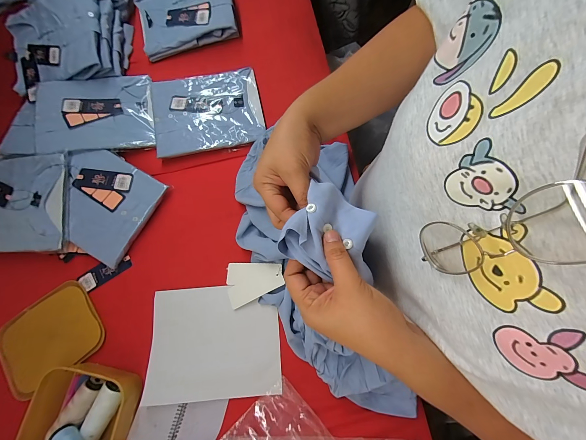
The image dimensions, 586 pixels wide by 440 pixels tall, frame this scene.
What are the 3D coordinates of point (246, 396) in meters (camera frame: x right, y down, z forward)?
(-0.087, 0.329, 0.488)

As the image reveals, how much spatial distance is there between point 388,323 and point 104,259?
1.952 ft

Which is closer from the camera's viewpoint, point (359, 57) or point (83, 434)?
point (359, 57)

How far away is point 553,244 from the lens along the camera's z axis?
0.516ft

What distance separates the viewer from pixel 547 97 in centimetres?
15.0

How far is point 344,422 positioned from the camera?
470 millimetres

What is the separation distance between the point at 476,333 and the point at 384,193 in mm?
155

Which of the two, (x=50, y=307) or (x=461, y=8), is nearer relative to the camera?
(x=461, y=8)

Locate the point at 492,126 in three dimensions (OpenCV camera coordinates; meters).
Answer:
(0.135, -0.063, 0.177)

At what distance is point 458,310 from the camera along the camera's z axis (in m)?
0.213

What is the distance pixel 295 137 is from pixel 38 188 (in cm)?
62.3

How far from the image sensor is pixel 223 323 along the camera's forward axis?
53.5 centimetres

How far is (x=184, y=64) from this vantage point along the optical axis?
725 millimetres

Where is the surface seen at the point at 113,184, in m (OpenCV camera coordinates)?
(-0.399, -0.078, 0.586)

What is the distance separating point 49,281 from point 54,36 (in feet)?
1.912

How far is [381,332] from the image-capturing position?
221 millimetres

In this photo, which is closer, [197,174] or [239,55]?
[197,174]

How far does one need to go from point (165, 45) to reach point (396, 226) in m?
0.757

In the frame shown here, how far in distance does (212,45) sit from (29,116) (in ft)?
1.563

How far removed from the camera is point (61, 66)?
2.088ft

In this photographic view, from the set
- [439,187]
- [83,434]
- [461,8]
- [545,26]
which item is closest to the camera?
[545,26]

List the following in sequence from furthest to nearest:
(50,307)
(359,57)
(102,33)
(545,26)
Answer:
(102,33), (50,307), (359,57), (545,26)

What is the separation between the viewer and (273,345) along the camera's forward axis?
0.509 m
